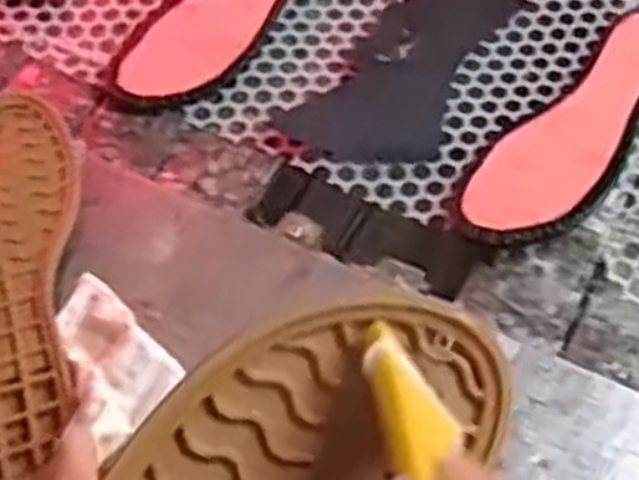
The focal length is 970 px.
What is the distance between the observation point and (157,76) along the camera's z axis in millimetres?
632

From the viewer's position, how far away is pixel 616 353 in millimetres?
515

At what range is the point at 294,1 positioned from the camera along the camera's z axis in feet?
2.198

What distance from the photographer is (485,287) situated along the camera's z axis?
542 millimetres

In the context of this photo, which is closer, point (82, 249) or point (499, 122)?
point (82, 249)

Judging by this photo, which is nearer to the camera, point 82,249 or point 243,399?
point 243,399

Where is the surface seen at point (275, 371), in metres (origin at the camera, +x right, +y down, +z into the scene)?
(-0.012, 0.037, 0.275)

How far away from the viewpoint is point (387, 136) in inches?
23.79

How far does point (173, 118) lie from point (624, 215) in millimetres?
285

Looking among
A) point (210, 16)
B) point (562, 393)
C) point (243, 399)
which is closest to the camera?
point (243, 399)

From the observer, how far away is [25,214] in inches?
20.97

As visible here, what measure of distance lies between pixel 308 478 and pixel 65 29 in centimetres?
47.5

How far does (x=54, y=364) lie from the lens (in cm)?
48.0

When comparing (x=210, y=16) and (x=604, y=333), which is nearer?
(x=604, y=333)

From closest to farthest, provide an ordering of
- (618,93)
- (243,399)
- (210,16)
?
1. (243,399)
2. (618,93)
3. (210,16)

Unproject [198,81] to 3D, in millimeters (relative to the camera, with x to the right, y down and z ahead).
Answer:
(-79, -103, 631)

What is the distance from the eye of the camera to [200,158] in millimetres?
602

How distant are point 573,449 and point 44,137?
334mm

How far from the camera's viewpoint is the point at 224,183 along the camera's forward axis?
0.591m

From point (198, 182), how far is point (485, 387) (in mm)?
331

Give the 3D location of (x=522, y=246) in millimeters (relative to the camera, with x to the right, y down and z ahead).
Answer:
(117, 4, 550)

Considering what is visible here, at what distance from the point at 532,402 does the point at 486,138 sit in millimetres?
194

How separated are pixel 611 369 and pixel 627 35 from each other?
0.775ft
